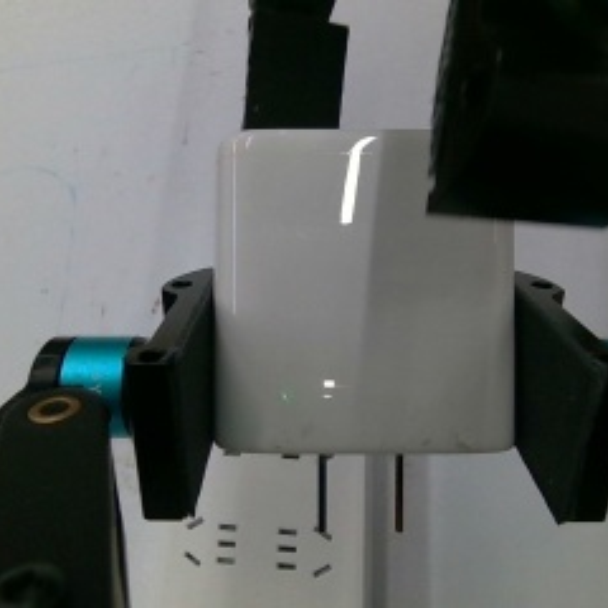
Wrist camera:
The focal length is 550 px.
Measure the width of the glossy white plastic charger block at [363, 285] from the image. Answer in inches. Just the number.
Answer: 1.6
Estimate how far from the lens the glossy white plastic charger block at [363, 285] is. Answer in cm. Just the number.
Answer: 7.3
